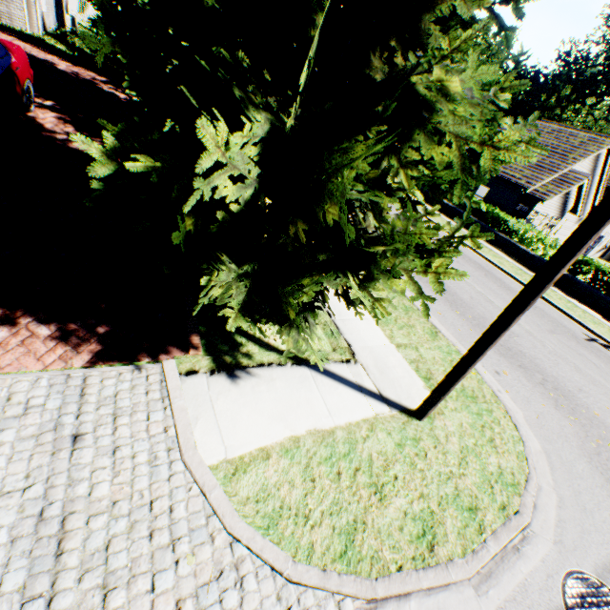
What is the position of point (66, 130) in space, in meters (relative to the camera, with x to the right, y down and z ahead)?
(-6.02, -4.41, 7.69)

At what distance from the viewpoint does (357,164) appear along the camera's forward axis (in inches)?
80.4

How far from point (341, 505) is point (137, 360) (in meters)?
3.38

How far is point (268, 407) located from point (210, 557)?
5.90 ft

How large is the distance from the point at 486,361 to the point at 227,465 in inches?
269

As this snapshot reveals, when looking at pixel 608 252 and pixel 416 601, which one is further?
pixel 608 252

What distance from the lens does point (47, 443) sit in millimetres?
3244

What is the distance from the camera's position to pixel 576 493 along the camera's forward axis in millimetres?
5164

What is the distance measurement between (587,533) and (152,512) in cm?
616

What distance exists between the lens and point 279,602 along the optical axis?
2.87 meters

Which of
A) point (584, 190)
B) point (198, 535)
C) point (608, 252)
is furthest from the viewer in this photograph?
point (608, 252)

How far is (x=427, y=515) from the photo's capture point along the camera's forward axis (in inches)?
155

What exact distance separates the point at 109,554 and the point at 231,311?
243 cm

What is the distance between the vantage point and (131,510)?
303cm

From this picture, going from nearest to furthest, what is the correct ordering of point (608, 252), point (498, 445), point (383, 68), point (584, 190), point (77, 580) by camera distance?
1. point (77, 580)
2. point (383, 68)
3. point (498, 445)
4. point (584, 190)
5. point (608, 252)

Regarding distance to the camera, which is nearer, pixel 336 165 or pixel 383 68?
pixel 336 165

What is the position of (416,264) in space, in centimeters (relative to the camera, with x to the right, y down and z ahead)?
(132, -48, 359)

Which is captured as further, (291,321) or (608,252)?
(608,252)

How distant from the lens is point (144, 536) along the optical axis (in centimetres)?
291

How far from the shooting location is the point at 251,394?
177 inches

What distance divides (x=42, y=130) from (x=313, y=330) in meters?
8.33

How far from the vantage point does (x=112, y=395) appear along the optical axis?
391 centimetres

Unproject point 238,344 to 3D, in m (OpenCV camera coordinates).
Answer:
(-1.14, 0.68, 5.24)
